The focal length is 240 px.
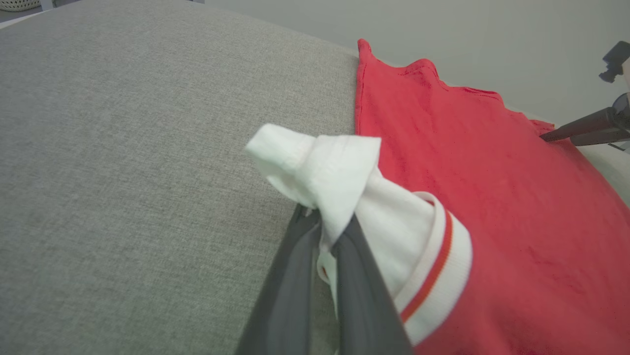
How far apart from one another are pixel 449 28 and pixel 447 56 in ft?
0.200

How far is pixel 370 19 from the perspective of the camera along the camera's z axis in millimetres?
521

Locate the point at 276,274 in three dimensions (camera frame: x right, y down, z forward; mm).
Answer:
(-10, 27, 60)

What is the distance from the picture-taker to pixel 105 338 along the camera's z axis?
0.093 metres

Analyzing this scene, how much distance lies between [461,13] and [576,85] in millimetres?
344

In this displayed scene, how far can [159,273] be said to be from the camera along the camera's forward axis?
0.111 m

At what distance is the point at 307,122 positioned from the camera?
0.195 meters

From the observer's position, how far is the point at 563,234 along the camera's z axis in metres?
0.188

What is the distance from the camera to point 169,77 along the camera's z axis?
19.3 centimetres

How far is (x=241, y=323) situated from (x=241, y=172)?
0.082 m

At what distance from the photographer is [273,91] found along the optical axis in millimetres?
210

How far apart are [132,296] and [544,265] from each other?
0.252m

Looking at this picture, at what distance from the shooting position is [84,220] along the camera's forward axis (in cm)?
11.5

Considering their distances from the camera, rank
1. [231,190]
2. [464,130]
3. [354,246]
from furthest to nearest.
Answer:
1. [464,130]
2. [231,190]
3. [354,246]

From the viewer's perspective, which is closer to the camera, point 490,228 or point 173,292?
point 173,292

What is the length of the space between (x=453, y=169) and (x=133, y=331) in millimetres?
231

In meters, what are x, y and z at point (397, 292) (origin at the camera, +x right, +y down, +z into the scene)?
(0.031, 0.046, 0.089)

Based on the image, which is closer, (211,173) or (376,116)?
(211,173)

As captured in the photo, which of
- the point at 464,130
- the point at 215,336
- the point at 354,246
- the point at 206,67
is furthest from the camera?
the point at 464,130

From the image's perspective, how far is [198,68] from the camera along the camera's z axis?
0.209 metres

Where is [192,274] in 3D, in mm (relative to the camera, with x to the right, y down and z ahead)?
(-59, 50, 114)

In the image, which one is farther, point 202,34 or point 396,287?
point 202,34

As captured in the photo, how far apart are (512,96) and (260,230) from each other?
725mm
